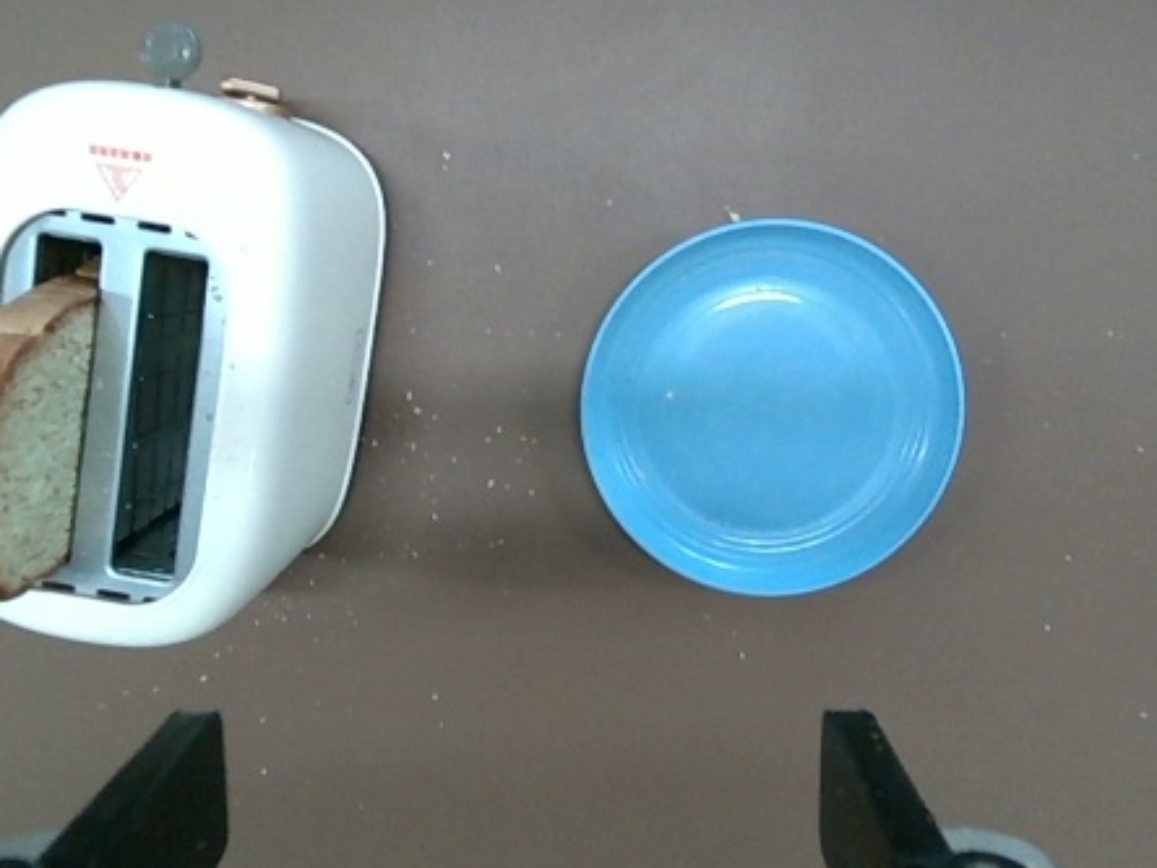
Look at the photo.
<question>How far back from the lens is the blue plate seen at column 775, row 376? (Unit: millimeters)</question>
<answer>Roughly 538 mm.</answer>
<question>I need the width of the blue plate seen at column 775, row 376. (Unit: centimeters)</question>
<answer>Roughly 19.7 cm.</answer>
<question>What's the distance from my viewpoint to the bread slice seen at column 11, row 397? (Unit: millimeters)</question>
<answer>328 mm from the camera.</answer>
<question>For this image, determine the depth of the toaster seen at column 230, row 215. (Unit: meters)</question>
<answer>It's about 0.376 m away.</answer>
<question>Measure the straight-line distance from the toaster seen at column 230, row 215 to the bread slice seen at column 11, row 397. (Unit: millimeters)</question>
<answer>~98 mm</answer>
